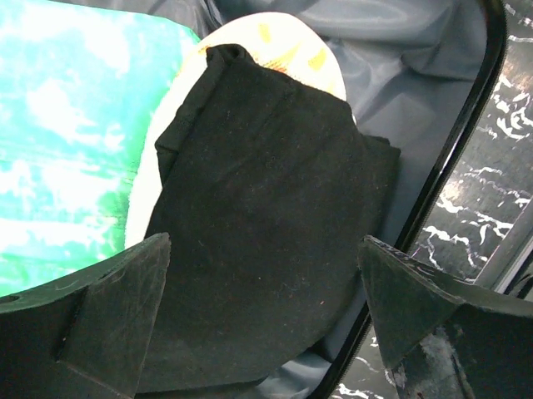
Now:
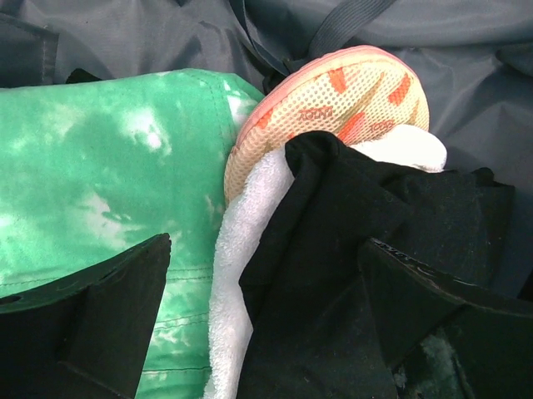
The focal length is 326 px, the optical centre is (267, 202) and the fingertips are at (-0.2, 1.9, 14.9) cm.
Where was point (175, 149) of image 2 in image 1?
[131, 68]
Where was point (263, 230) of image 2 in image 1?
[180, 106]
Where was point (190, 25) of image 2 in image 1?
out of view
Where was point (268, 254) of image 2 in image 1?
[181, 124]
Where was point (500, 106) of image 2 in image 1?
[401, 97]
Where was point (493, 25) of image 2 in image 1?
[391, 28]
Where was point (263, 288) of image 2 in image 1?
[172, 154]
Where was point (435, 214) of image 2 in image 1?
[314, 116]
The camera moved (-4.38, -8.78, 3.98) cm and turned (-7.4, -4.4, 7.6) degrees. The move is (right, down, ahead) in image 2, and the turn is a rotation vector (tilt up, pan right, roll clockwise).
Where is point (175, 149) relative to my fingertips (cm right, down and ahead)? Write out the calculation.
Same point in image 1: (131, 68)
Lens distortion: small
Corrected for the turn = (131, 68) rotated by (7.4, 4.4, -7.6) degrees = (133, 40)
Parallax in y = 40 - 149 = -109 px
Pixels from centre = 40 - 202 = -162 px
Depth = (focal length * move down - pixels from centre * move ahead) / parallax = (326 * (-8.78) - (-162) * 3.98) / (-109) = (-2862.28 - (-644.76)) / (-109) = -2217.52 / (-109) = 20.3 cm
Right of the camera = (x - centre x) * depth / focal length = (175 - 267) * 20.3 / 326 = -5.7 cm
Down from the camera = (y - centre y) * depth / focal length = (149 - 202) * 20.3 / 326 = -3.3 cm
From the fingertips = (right, down, depth) - fingertips = (-5.7, -3.3, 20.3) - (-0.2, 1.9, 14.9) = (-5.5, -5.2, 5.4) cm
Between the fingers? no
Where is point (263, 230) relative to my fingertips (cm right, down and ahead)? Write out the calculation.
Same point in image 1: (180, 106)
Lens distortion: small
Corrected for the turn = (180, 106) rotated by (7.4, 4.4, -7.6) degrees = (188, 72)
Parallax in y = 72 - 230 = -158 px
Pixels from centre = 72 - 202 = -130 px
Depth = (focal length * move down - pixels from centre * move ahead) / parallax = (326 * (-8.78) - (-130) * 3.98) / (-158) = (-2862.28 - (-517.4)) / (-158) = -2344.88 / (-158) = 14.8 cm
Right of the camera = (x - centre x) * depth / focal length = (263 - 267) * 14.8 / 326 = -0.2 cm
Down from the camera = (y - centre y) * depth / focal length = (230 - 202) * 14.8 / 326 = 1.3 cm
From the fingertips = (right, down, depth) - fingertips = (-0.2, 1.3, 14.8) - (-0.2, 1.9, 14.9) = (0.0, -0.6, -0.1) cm
Between the fingers? yes
